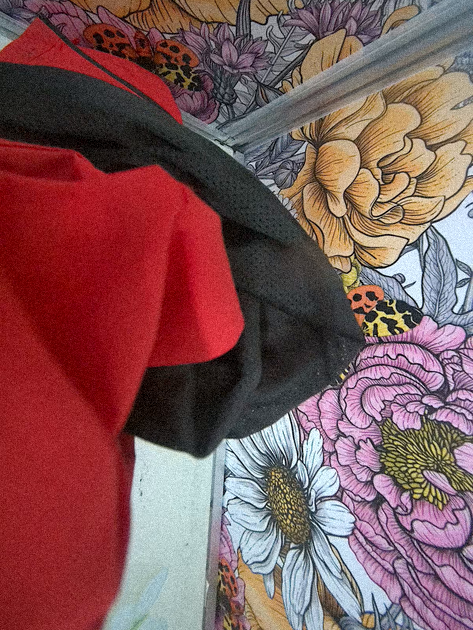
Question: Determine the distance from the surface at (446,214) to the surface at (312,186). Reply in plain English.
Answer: Roughly 19.1cm in a straight line.

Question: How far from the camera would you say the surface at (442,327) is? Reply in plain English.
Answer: I'd say 31.1cm.

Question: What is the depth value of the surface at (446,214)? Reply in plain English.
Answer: Somewhere near 29.8cm.

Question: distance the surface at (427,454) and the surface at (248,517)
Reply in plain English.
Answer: About 34.4cm apart.

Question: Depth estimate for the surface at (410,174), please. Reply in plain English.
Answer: About 31.8cm.

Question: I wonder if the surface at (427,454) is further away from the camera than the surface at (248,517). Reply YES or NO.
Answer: NO

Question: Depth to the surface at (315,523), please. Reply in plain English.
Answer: Depth: 43.6cm.

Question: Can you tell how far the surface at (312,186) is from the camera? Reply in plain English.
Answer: That's 41.6cm.

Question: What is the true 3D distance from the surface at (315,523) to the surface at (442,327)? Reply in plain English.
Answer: Best guess: 33.8cm.

